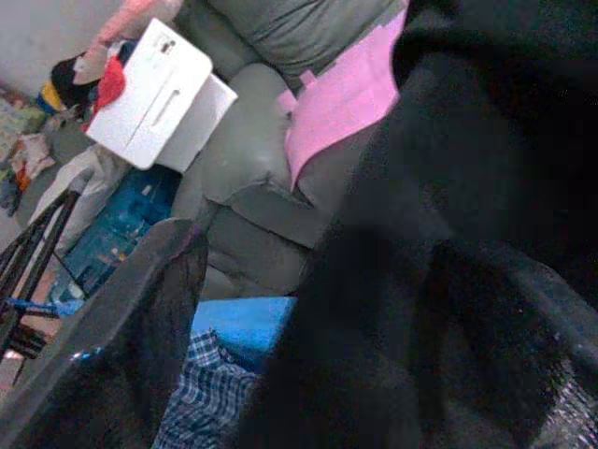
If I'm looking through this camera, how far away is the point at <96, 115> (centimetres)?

Approx. 99.2 centimetres.

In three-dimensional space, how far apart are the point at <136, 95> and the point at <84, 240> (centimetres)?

Approx. 43.7 centimetres.

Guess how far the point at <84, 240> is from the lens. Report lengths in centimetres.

Approx. 107.5 centimetres.

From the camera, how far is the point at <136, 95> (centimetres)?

Approx. 98.0 centimetres.

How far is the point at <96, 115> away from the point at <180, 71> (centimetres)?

Approx. 25.5 centimetres.

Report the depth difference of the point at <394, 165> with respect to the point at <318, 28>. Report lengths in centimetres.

Approx. -93.0 centimetres.

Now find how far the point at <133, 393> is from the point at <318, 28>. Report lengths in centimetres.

Approx. 112.4 centimetres.

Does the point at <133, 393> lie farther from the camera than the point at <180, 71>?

No.

